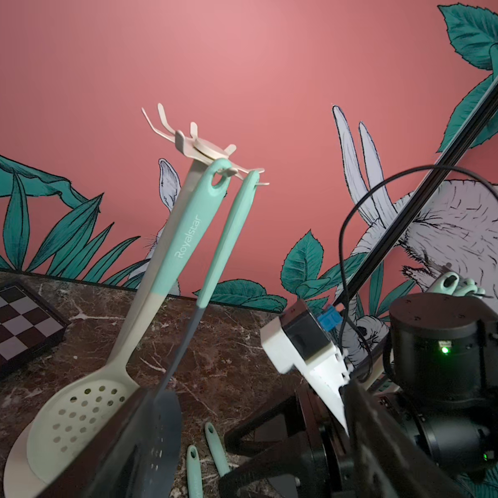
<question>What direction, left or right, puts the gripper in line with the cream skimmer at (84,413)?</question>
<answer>Confirmed: left.</answer>
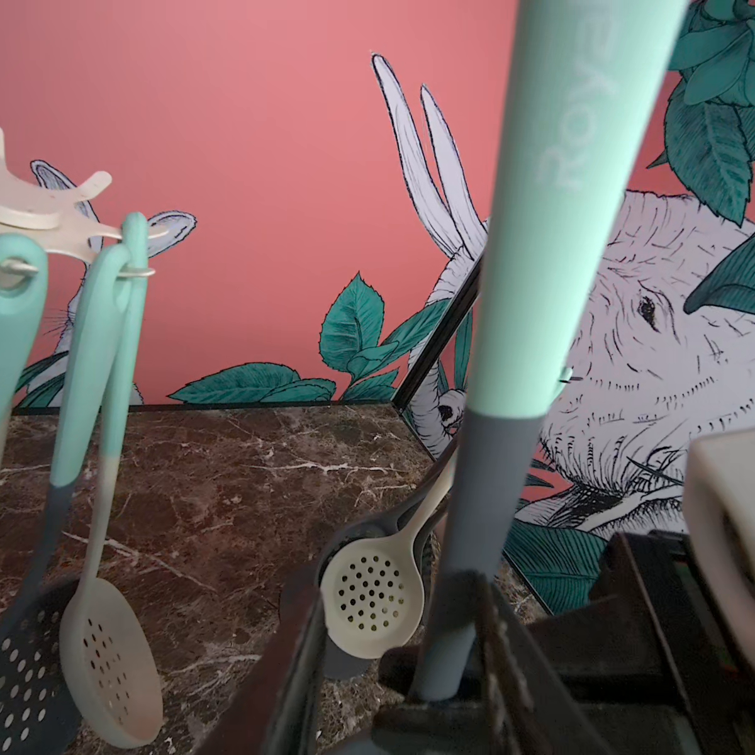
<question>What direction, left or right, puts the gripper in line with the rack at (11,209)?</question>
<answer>Confirmed: left.</answer>
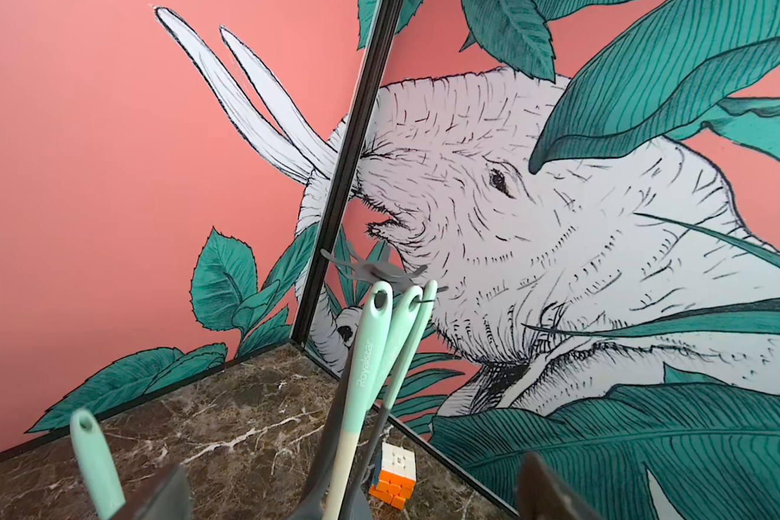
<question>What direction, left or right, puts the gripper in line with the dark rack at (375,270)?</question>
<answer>Confirmed: right.</answer>
